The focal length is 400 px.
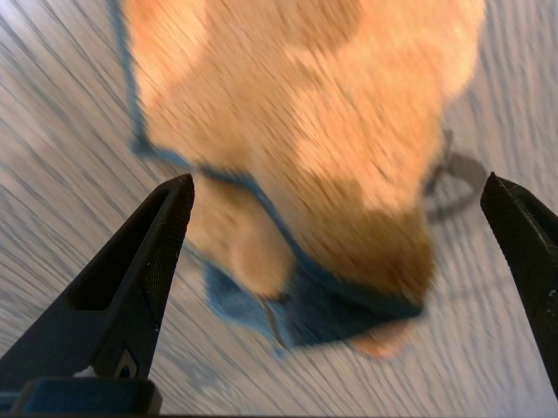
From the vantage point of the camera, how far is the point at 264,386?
0.22m

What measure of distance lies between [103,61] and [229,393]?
18.1 centimetres

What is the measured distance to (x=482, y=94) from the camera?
0.14 metres

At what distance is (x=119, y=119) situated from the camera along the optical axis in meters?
0.14

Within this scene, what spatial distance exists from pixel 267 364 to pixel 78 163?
13.7 centimetres

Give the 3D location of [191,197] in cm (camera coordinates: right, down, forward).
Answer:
(-2.8, -0.4, 12.8)

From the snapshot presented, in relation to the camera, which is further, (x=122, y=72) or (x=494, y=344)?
(x=494, y=344)

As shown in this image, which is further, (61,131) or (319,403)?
(319,403)

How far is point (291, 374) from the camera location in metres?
0.22

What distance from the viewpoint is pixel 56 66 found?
0.13 m

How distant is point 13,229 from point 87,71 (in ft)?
0.24

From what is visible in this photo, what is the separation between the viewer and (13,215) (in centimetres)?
15.5

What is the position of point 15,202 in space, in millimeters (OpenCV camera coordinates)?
(-99, -2, 152)

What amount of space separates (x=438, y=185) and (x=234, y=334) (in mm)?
120

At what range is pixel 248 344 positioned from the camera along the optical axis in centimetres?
20.1

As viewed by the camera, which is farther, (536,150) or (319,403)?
(319,403)

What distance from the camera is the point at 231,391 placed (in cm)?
22.2
